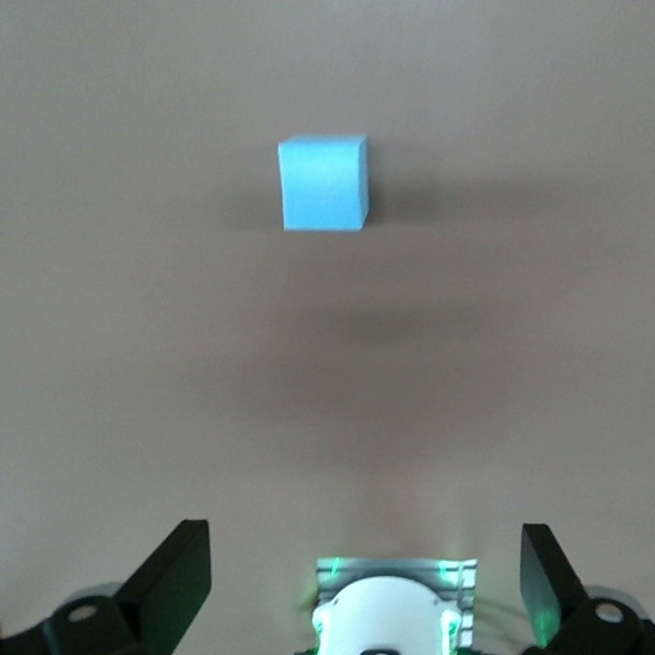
**Question:** Robot, is the cube near [324, 180] under 550 mm from your finger tips? Write 1 for yes and 0 for no.
**Answer:** 1

